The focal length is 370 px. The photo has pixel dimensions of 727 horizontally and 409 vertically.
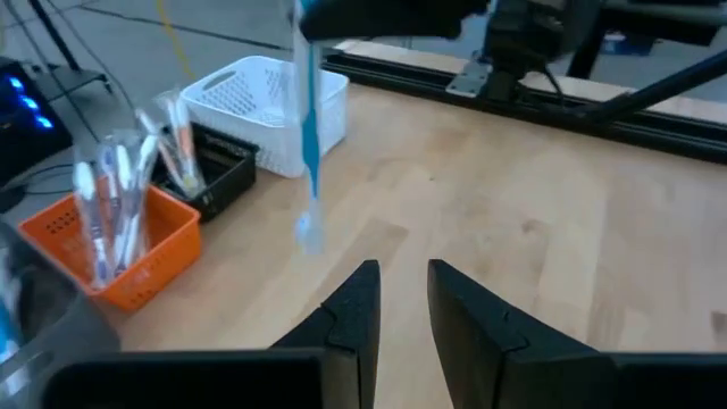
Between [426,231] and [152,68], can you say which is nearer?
[426,231]

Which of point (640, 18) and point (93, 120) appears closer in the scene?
point (640, 18)

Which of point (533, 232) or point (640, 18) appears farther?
point (640, 18)

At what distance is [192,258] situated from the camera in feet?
1.259

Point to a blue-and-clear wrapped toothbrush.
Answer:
(307, 125)

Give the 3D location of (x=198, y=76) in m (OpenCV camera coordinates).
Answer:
(-1.252, -0.977, 2.716)

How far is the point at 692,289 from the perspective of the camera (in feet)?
1.116

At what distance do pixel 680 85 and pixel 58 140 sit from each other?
2.753 m

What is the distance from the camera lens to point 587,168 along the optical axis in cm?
47.2

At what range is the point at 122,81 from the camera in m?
2.721

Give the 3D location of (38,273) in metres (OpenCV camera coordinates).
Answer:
(-0.349, 0.069, 0.386)

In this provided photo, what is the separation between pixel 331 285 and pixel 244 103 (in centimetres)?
36.4

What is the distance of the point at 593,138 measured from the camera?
20.37 inches

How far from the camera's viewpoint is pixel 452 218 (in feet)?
1.376

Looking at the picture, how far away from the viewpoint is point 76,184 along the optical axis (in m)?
0.387

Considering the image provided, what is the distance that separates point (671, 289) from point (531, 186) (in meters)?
0.172

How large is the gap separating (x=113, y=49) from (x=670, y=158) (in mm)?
3971

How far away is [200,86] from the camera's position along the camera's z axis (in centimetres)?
50.9
